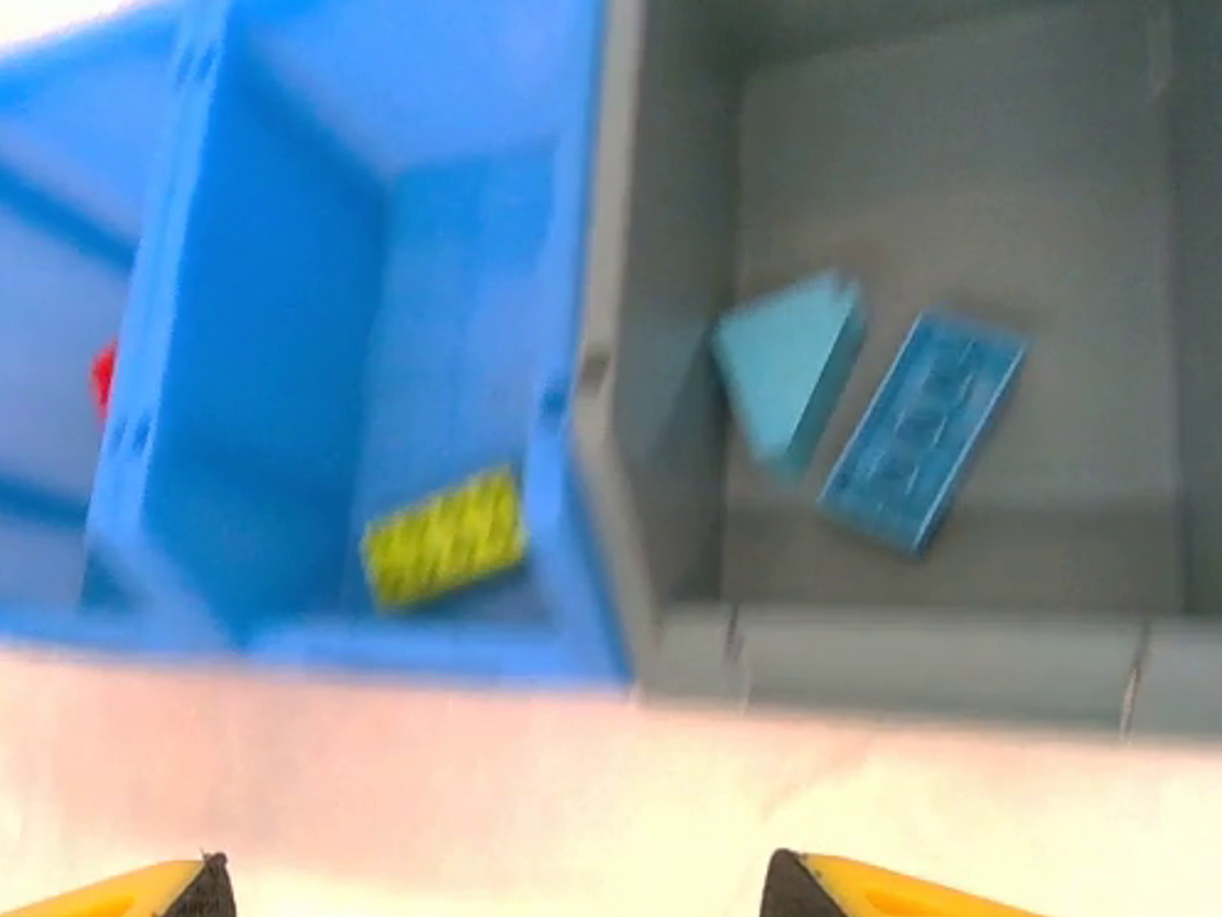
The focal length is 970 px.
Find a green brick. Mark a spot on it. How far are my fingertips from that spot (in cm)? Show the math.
Where the fingertips would meet: pixel (495, 908), depth: about 9.3 cm
Green brick: pixel (443, 542), depth: about 35.2 cm
Ahead = object depth - fingertip depth = 35.2 - 9.3 = 25.9 cm
Right of the fingertips: about -1.5 cm
Down from the fingertips: about -3.6 cm
Straight-line distance = sqrt(ahead^2 + right^2 + down^2) = sqrt(25.9^2 + (-1.5)^2 + (-3.6)^2) = 26.2 cm
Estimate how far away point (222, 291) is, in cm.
33.3
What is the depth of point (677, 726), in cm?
32.2
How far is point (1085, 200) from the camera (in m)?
0.297
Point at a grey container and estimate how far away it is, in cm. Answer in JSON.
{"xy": [689, 640], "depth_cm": 26.2}
